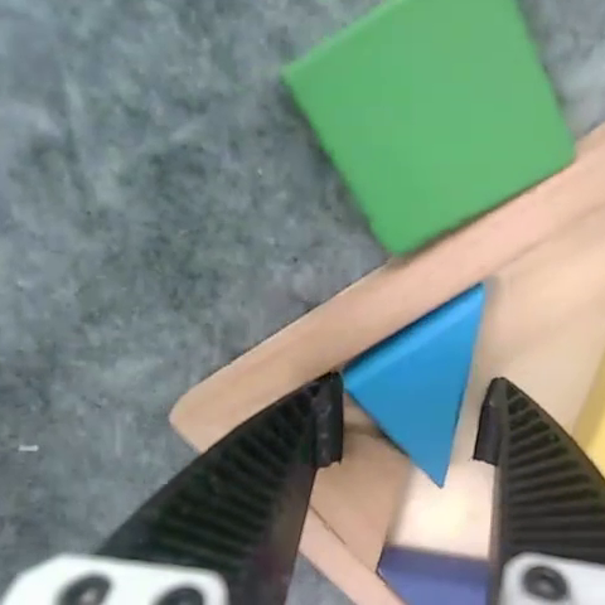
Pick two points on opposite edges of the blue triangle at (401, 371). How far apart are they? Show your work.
Real span ≈ 2.4 cm
Edge pixels: (354, 360), (466, 387)
Span in the image = √((466 − 354)² + (387 − 360)²) = 115 px
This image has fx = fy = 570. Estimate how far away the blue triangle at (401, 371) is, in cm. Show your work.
Distance from the camera = focal length × real span / span in the image = 570 × 2.4 / 115 = 11.9 cm
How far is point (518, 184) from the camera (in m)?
0.100
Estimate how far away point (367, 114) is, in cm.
9.5
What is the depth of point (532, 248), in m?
0.110
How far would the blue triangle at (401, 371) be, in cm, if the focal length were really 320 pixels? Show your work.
Distance from the camera = focal length × real span / span in the image = 320 × 2.4 / 115 = 6.7 cm
